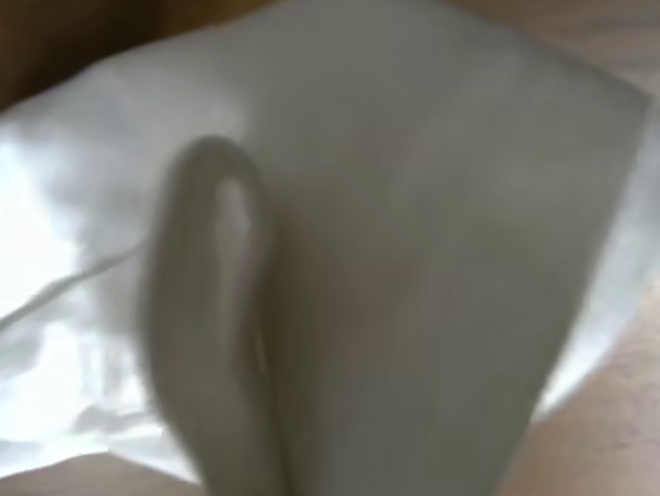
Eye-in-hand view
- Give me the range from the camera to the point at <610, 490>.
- 231 millimetres
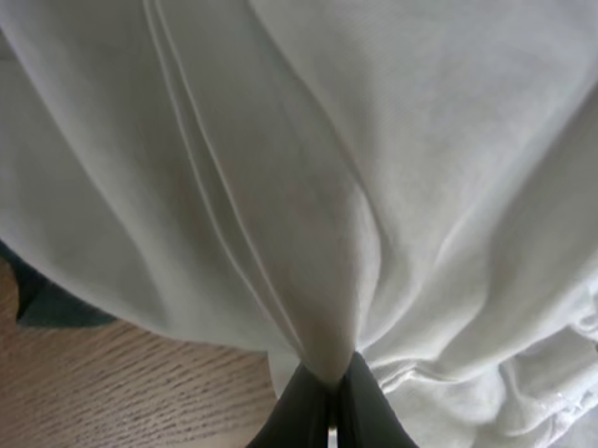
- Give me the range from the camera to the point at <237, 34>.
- 86 millimetres
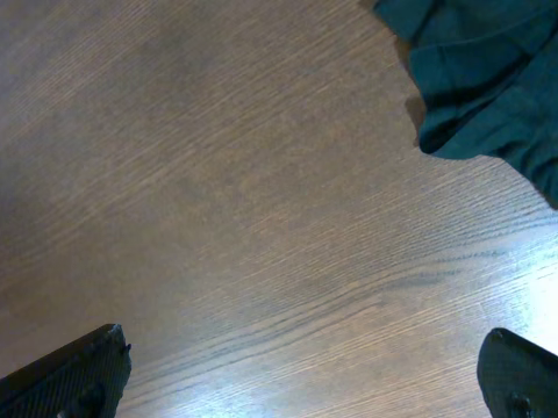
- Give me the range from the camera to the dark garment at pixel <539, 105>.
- 232 millimetres
